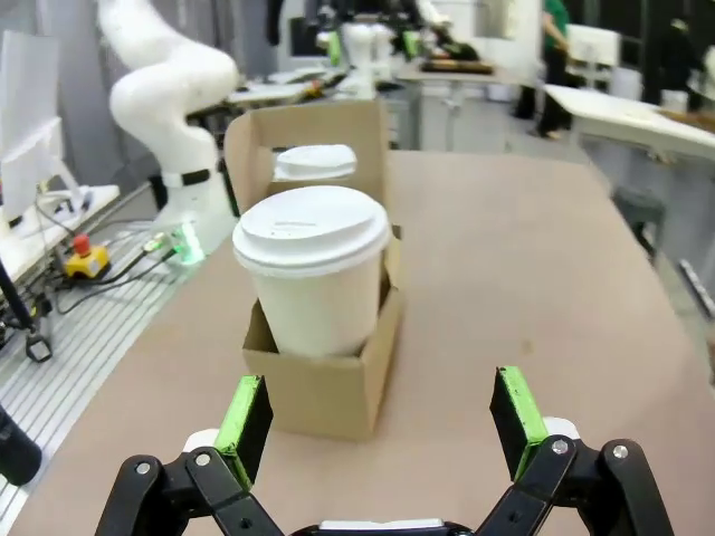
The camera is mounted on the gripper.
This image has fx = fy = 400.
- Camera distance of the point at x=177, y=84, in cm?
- 60.0cm
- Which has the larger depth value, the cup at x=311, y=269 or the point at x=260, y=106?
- The point at x=260, y=106
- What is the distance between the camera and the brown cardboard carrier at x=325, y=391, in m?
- 0.263m
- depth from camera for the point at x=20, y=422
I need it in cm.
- 45.8cm
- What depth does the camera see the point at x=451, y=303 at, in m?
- 0.419m
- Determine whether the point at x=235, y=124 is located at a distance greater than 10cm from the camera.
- Yes
